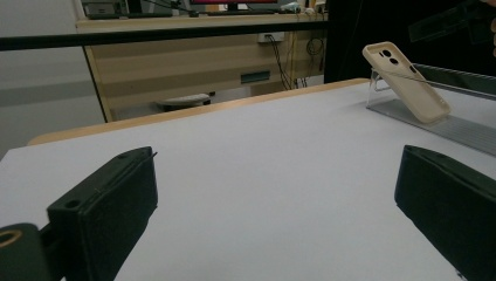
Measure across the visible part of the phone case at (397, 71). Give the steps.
Real span: about 17.1 cm
Opposite edges: (372, 44), (439, 118)
Span in pixels = sqrt((439 - 372)^2 + (118 - 44)^2) = 100 px
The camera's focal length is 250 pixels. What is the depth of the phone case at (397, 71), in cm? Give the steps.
Depth = focal length * real span / span in pixels = 250 * 17.1 / 100 = 42.8 cm
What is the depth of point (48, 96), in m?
1.175
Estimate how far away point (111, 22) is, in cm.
115.7
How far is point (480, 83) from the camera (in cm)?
36.8
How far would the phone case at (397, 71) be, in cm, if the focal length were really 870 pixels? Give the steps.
Depth = focal length * real span / span in pixels = 870 * 17.1 / 100 = 148.8 cm
